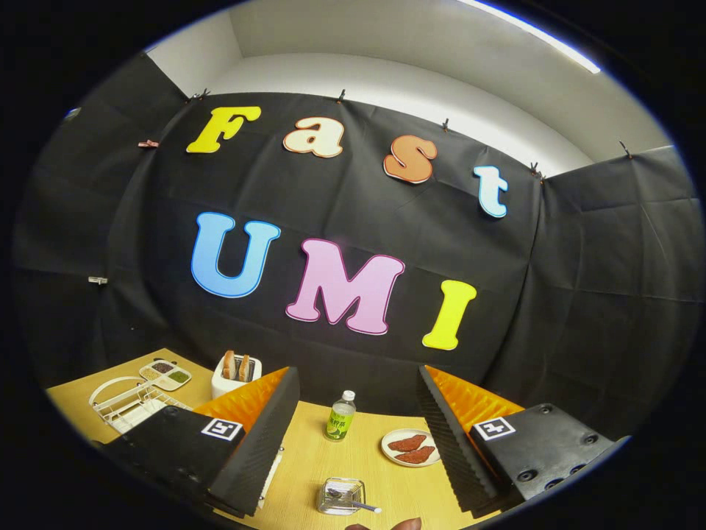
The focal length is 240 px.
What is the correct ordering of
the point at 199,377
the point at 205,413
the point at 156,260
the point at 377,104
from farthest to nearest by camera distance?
1. the point at 377,104
2. the point at 156,260
3. the point at 199,377
4. the point at 205,413

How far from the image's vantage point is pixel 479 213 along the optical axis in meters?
0.807

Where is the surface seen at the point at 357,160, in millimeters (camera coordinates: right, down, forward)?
(13, -416, 762)

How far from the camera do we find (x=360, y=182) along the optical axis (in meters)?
0.761

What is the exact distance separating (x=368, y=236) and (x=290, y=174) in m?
0.362

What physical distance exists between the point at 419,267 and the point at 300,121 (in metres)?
0.768

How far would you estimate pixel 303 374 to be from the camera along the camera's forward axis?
71.5 centimetres

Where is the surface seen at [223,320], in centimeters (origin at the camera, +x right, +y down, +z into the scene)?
(-43.4, 20.7, 70.5)

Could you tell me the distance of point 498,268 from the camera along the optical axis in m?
0.812

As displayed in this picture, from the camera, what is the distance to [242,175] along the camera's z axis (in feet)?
2.388

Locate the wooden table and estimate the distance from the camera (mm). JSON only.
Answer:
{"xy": [305, 449], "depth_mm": 405}

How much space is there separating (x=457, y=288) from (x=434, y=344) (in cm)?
24.6

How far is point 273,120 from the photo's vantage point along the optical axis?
74.3cm

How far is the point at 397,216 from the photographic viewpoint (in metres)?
0.772

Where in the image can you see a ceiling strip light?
(535, 32)

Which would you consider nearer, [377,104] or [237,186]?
[237,186]

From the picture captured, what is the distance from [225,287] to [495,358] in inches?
43.09

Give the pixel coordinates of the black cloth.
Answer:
(585, 258)

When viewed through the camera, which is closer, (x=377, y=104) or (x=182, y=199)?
(x=182, y=199)

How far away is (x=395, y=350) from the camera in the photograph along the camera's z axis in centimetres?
75.4
